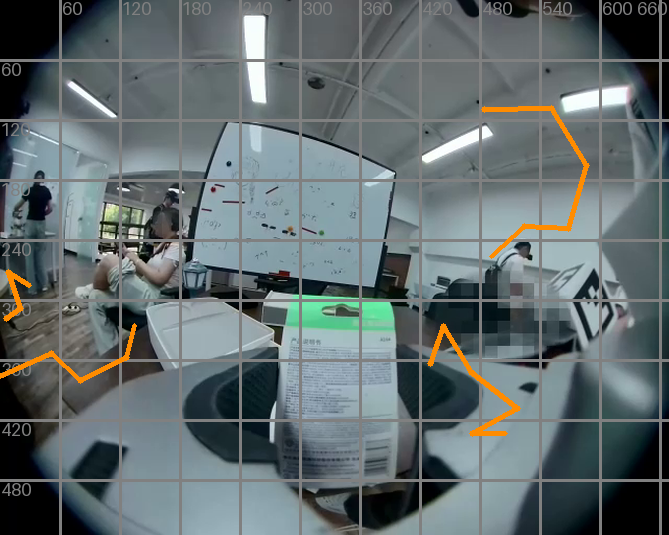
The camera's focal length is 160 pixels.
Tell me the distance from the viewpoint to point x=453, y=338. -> Approximately 0.60 m.
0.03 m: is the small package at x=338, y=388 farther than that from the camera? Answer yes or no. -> yes
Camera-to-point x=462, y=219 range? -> Around 2.71 m.
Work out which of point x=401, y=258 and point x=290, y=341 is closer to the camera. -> Point x=290, y=341 is in front.
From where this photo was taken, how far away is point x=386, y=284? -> 4.57 m, roughly.
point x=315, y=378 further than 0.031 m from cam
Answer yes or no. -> yes
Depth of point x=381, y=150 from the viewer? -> Approximately 2.96 m.
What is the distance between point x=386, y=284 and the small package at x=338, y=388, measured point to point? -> 4.75 m or so.
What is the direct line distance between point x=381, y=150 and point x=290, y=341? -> 4.05 m or so.
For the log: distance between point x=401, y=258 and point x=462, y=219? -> About 1.93 m apart.
